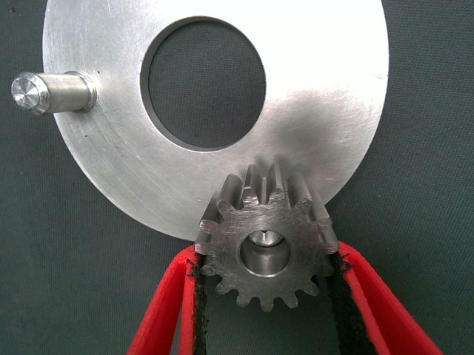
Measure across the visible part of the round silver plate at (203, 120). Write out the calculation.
True size ≈ 12.9 cm
Edge pixels: (56, 120), (378, 120)
Size in pixels = 378 - 56 = 322 px
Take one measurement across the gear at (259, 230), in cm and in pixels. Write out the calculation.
True size ≈ 5.0 cm
Edge pixels: (234, 175), (294, 306)
Size in pixels = √((294 - 234)² + (306 - 175)²) = 144 px
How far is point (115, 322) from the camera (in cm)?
16.3
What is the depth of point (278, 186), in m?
0.078
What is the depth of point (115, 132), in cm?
11.9
